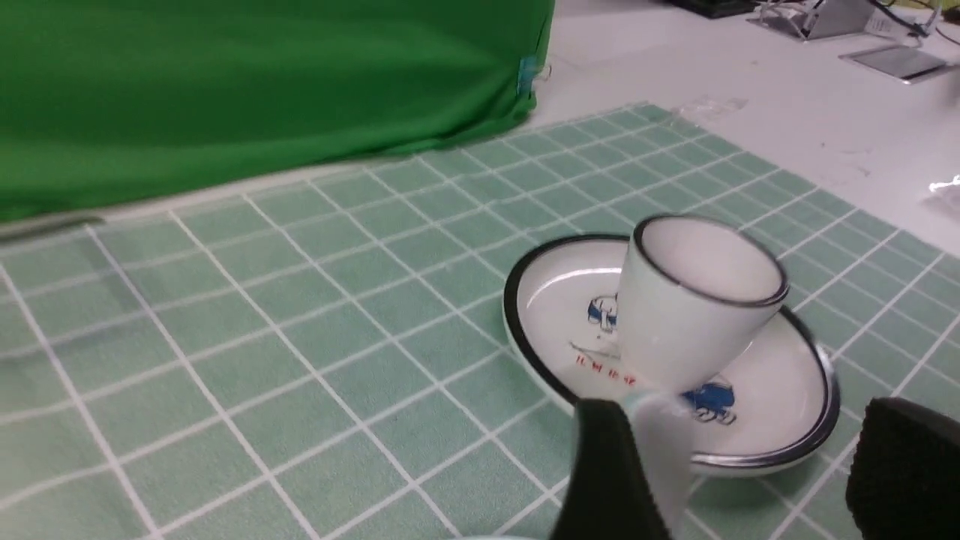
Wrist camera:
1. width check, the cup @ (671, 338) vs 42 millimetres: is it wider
Yes
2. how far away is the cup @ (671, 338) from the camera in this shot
12.9 inches
